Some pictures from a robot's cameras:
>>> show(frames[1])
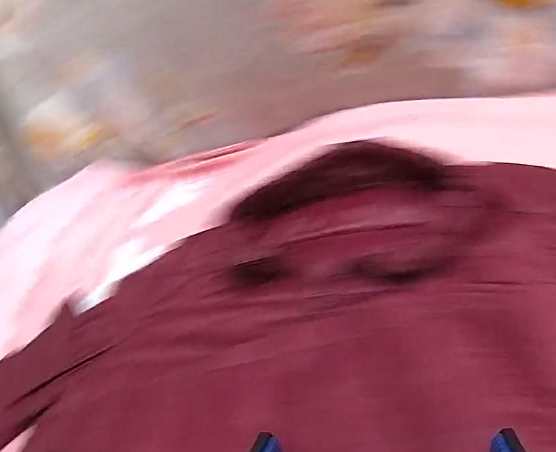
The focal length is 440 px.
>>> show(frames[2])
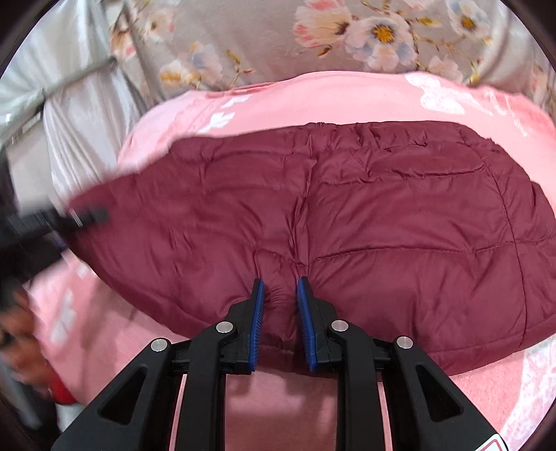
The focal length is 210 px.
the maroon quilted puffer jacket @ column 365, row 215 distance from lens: 14.1cm.
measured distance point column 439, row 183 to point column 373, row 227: 8.2cm.
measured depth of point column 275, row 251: 14.3cm.
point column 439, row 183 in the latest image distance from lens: 14.2cm.
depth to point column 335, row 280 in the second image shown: 12.0cm.
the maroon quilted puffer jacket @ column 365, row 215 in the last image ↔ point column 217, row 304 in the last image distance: 11.4cm.
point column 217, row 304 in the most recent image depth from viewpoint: 12.5cm.
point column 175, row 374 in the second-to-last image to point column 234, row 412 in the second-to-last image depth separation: 5.9cm.
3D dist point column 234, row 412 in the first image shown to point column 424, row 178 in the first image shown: 23.3cm.
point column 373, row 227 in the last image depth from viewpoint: 13.3cm.
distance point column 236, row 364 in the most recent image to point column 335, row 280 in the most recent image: 7.6cm.
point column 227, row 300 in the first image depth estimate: 37.2cm.
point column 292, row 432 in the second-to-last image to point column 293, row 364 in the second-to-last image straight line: 5.5cm.
